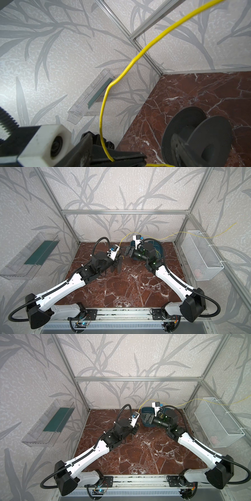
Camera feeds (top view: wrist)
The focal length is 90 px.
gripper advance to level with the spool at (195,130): 8.3 centimeters
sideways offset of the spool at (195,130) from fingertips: right: 14.9 centimeters
